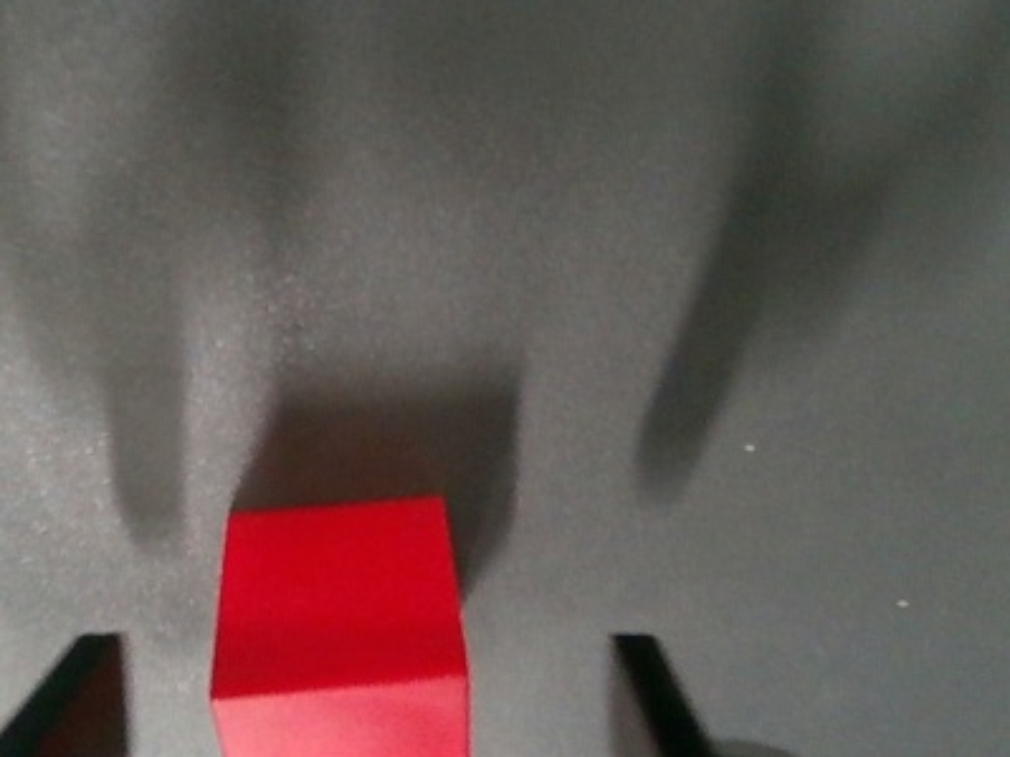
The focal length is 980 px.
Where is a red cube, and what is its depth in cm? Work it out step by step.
Location: (340, 649)
Edges: (214, 676), (464, 656)
Size in the image = √((464 − 214)² + (676 − 656)²) = 251 px
Physical size ≈ 3.4 cm
Distance = focal length × physical size / size in the image = 980 × 3.4 / 251 = 13.3 cm
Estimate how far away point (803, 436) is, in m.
0.158
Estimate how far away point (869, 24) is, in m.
0.122
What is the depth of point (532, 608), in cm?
17.7
